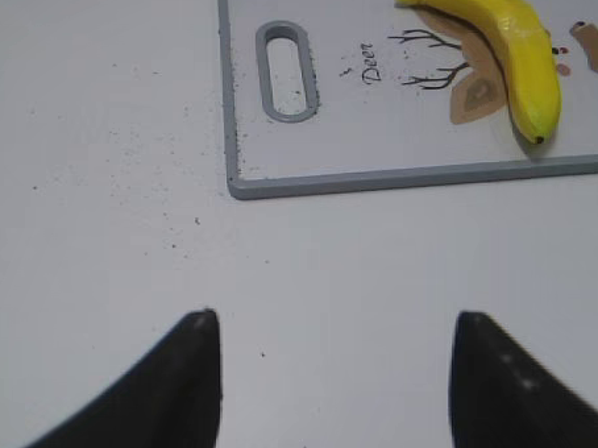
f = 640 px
The board near x=347, y=142 is how far from point x=13, y=0?
A. 20.8 cm B. 13.6 cm C. 31.8 cm D. 8.9 cm
C
Next: point x=250, y=94 or point x=362, y=261, which is closer to the camera?
A. point x=250, y=94 B. point x=362, y=261
B
Is point x=581, y=132 further back in the scene than point x=13, y=0?
A. No B. Yes
A
Please tell me the depth of the board near x=347, y=142 as seen from the camera.
A. 77.5 cm B. 44.0 cm C. 25.0 cm D. 14.2 cm
B
depth from camera for point x=390, y=50
A. 49.4 cm B. 77.2 cm C. 31.6 cm
A
From where this photo was taken, how far away is point x=138, y=57?
A. 196.0 cm B. 99.0 cm C. 50.0 cm D. 25.3 cm
C
